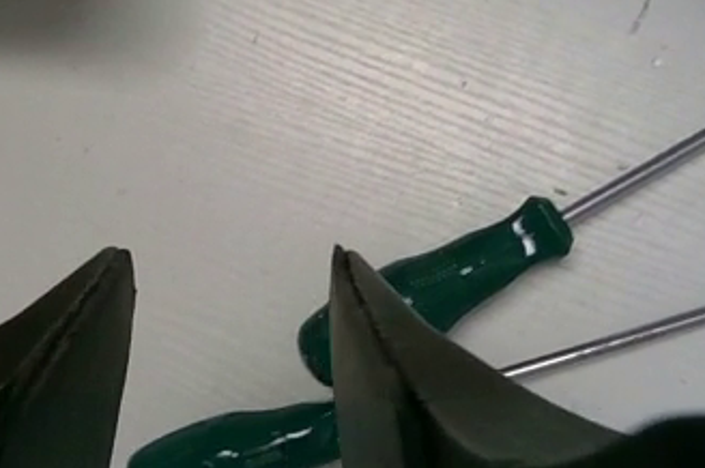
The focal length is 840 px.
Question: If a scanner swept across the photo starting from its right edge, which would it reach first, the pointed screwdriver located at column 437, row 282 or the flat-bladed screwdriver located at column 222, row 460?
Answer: The pointed screwdriver.

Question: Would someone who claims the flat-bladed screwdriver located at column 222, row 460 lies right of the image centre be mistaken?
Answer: Yes.

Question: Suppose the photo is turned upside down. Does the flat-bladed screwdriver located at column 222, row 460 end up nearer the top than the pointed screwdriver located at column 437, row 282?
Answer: Yes.

